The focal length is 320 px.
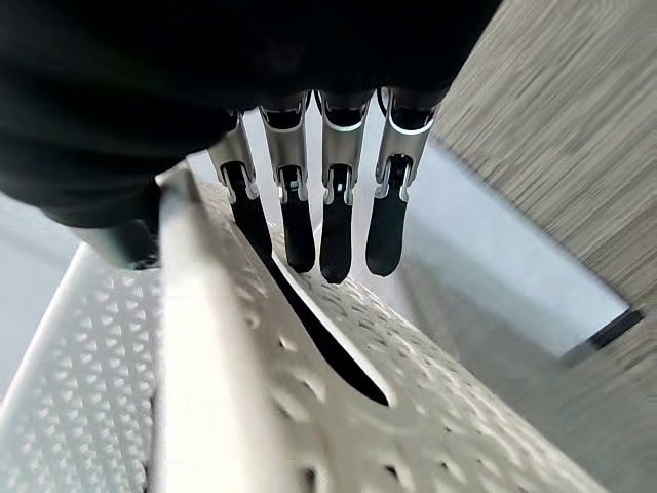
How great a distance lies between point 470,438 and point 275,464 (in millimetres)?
64

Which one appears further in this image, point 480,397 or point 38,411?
point 38,411

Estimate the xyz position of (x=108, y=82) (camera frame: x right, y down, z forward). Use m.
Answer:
(-0.028, -0.025, 0.045)

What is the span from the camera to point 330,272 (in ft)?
0.47

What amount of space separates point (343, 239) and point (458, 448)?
8.8 cm

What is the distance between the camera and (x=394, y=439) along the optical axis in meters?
0.06

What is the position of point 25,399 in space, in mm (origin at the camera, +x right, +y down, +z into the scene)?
(-166, 79, 187)

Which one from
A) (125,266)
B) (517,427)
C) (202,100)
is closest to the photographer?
(202,100)

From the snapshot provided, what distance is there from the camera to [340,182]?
0.13m

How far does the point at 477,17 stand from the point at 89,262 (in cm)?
16.3

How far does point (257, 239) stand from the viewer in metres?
0.13

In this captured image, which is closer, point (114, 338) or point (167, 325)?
point (167, 325)

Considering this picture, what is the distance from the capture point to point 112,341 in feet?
0.57

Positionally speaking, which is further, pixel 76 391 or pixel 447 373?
pixel 76 391

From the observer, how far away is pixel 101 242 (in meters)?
0.08

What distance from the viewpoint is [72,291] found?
0.15 m

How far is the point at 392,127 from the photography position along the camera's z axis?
11.2 centimetres

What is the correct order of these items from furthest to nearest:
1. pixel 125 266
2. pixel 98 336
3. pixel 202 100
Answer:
pixel 98 336 > pixel 125 266 > pixel 202 100

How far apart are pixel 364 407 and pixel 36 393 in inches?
8.47

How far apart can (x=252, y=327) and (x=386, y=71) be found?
56 mm

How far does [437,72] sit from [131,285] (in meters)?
0.15

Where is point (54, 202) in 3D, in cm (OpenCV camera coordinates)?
(-4.9, -1.1, 6.2)

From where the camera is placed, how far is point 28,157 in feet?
0.17
